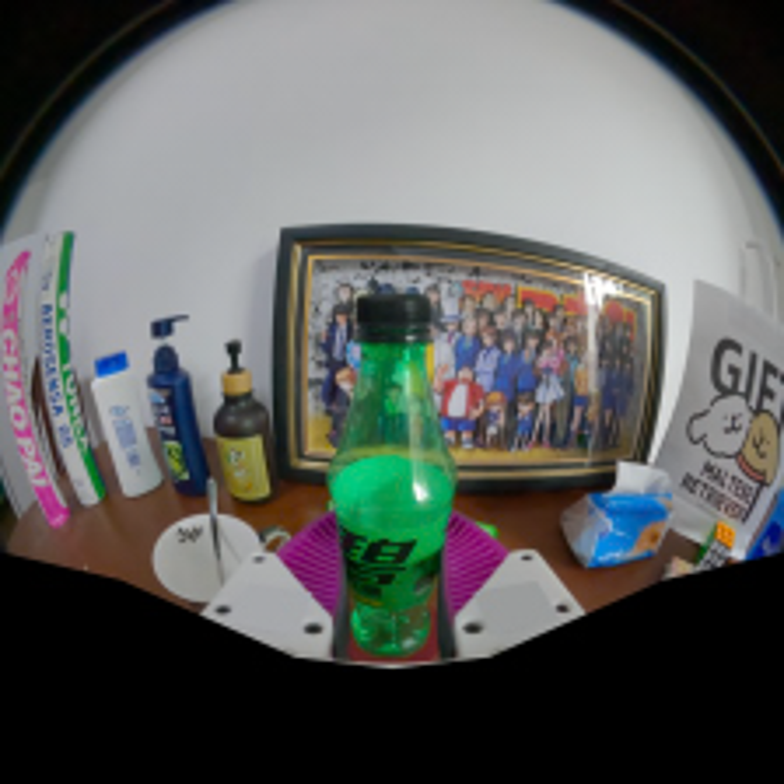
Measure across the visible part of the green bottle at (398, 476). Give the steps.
Physical size ≈ 4.2 cm
Edges: (330, 476), (453, 476)
Size in pixels = 453 - 330 = 123 px
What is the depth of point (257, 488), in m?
0.345
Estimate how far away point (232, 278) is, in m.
0.423
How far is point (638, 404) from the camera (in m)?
0.388
